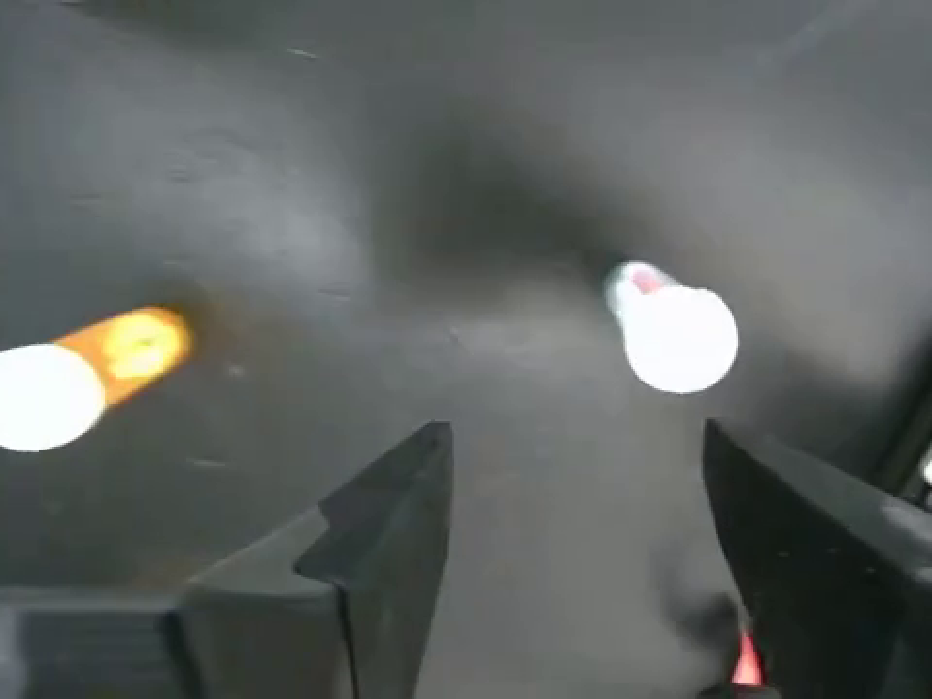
Q1. What's the spacing between the jaw tips and the amber white-capped medicine bottle at (41, 389) (centimeters)? Answer in JSON.
A1. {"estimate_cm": 14.3}

